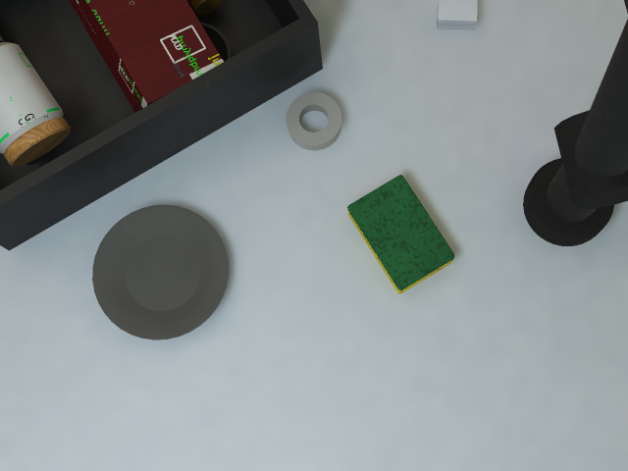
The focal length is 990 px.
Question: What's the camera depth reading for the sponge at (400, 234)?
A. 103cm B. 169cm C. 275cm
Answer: A

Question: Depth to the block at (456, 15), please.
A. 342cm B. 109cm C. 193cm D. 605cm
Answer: B

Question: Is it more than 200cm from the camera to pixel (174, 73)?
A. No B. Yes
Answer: A

